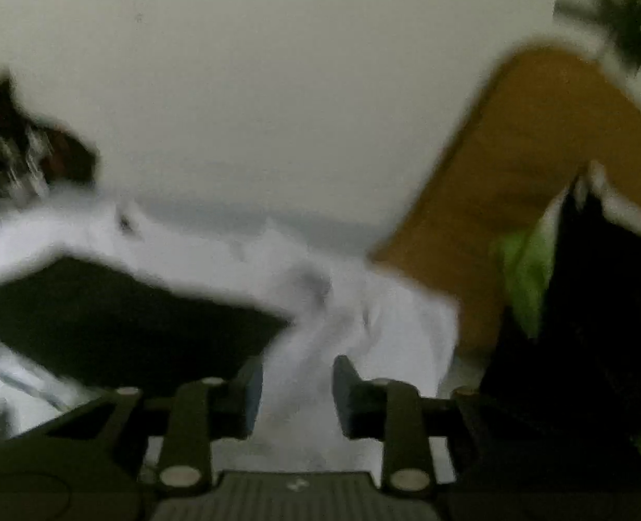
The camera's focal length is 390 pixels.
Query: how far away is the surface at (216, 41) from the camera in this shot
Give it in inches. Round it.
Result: 11
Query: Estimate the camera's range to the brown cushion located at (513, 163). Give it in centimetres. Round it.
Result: 26
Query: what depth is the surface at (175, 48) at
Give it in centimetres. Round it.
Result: 30
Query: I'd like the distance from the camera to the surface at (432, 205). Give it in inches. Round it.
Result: 12
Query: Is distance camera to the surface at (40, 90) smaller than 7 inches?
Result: No.
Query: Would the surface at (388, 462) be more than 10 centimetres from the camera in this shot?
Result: No.
